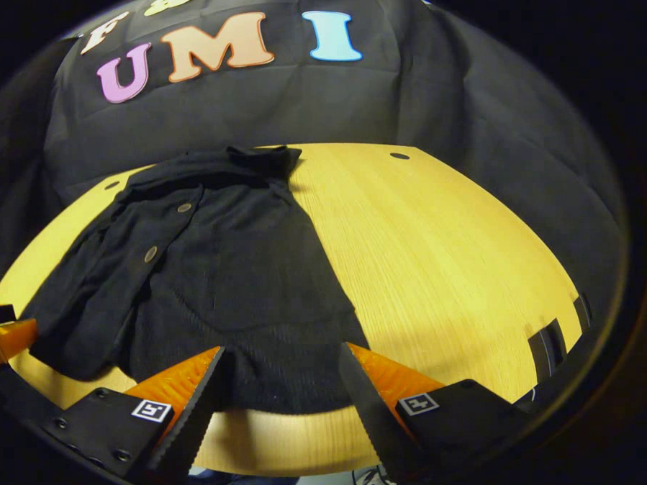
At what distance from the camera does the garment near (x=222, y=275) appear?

0.196 meters.

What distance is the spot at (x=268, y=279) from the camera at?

0.197 meters.

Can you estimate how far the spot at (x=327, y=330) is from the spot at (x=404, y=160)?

0.476 meters.

